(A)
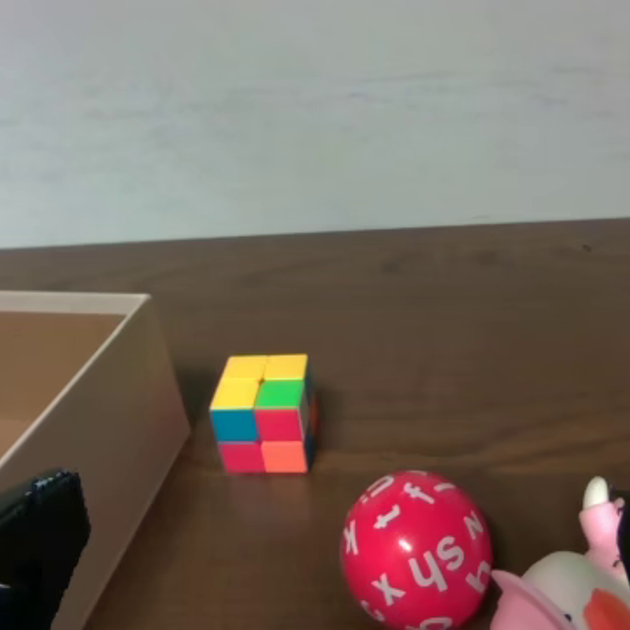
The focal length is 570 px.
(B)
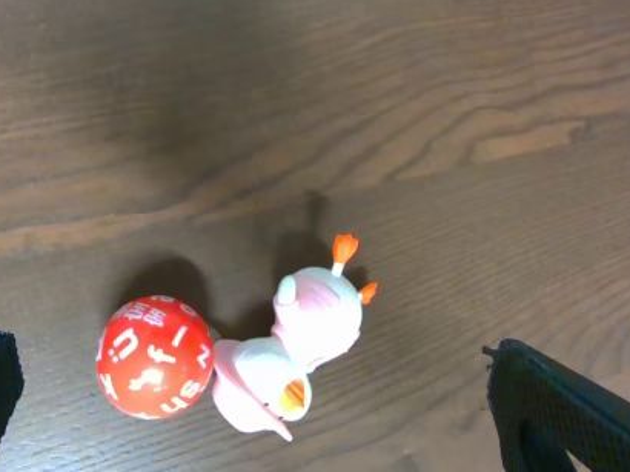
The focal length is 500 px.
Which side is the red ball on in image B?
left

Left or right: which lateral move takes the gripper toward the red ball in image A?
right

